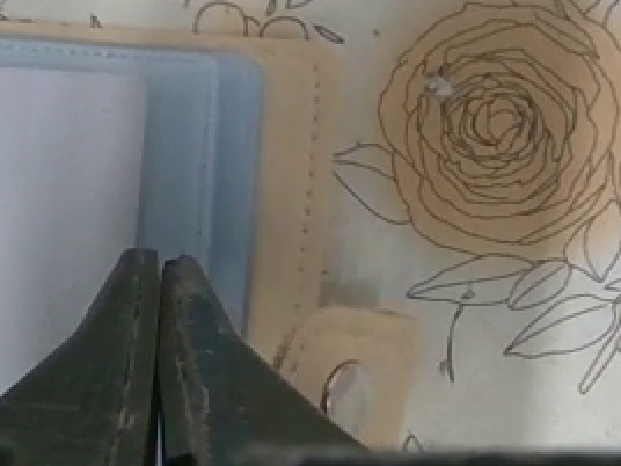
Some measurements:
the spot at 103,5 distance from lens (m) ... 0.167
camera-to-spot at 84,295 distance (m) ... 0.165
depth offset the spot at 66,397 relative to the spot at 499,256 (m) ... -0.077
